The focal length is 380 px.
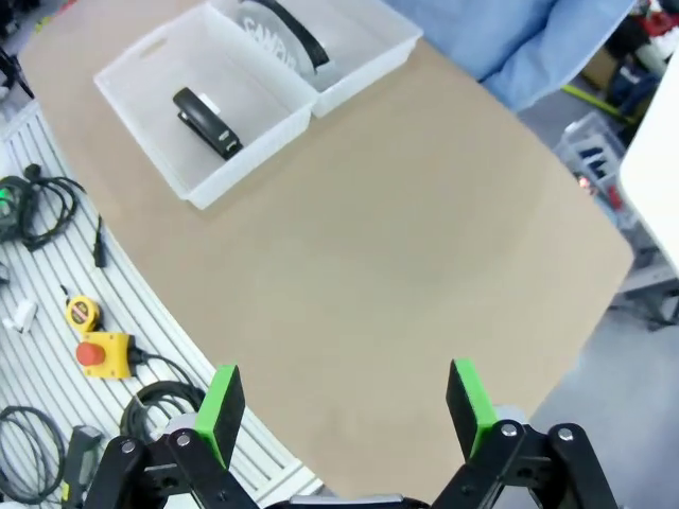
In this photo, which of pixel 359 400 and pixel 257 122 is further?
pixel 257 122

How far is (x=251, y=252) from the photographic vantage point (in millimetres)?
488

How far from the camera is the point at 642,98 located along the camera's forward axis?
4.844 feet

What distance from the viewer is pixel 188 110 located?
47.5cm

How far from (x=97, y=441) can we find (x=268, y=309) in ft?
1.335

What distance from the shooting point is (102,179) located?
498 mm

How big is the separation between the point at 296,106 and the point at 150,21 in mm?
392

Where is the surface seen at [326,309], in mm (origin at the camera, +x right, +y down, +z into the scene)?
(-18, 59, 478)

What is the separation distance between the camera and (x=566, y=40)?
1.459 ft

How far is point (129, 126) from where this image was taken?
1.440 ft

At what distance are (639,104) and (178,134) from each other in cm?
224.3

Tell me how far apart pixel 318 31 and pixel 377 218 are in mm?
354

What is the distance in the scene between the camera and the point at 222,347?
459 mm

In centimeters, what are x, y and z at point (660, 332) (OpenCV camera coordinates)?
(163.5, 36.1, 146.0)

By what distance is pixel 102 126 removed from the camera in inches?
20.40

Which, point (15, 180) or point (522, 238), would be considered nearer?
point (522, 238)

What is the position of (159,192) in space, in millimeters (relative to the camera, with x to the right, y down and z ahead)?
(-255, -98, 499)

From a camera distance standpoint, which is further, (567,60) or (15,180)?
(15,180)

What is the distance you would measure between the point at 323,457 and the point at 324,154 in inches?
15.84

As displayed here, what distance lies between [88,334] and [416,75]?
0.675 metres

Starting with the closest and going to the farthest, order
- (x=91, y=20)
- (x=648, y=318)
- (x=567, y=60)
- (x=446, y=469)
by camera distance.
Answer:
(x=446, y=469), (x=567, y=60), (x=91, y=20), (x=648, y=318)

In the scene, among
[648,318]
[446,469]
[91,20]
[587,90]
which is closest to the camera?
[446,469]

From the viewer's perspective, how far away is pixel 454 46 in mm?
583
